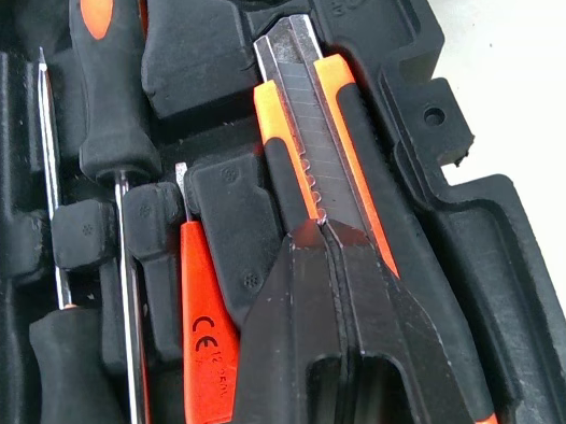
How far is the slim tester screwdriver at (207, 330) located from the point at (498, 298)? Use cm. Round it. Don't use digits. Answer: seven centimetres
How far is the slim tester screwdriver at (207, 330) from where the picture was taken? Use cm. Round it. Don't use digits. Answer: eleven centimetres
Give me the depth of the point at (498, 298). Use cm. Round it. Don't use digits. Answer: nine centimetres
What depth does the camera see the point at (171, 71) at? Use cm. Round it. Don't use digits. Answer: thirteen centimetres
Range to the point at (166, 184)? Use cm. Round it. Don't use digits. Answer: twelve centimetres
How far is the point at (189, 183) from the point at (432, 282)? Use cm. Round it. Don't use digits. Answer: seven centimetres
